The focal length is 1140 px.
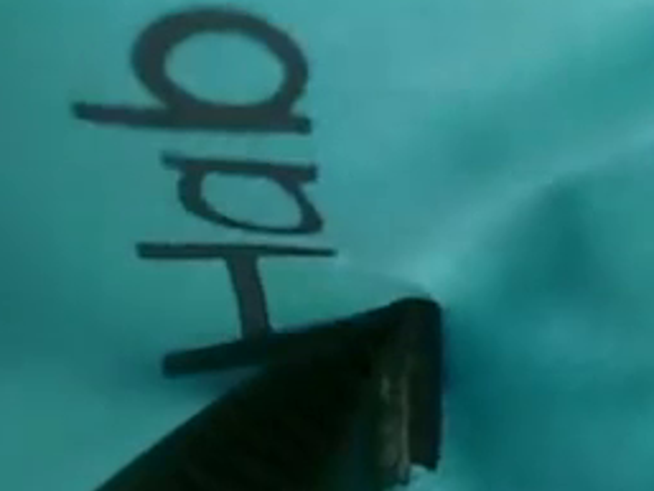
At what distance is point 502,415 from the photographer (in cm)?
12.1

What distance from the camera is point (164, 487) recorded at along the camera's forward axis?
10.2 centimetres

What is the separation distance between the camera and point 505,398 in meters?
0.120

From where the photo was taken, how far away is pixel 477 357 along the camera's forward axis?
12.0cm

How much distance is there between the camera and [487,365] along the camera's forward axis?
120 millimetres
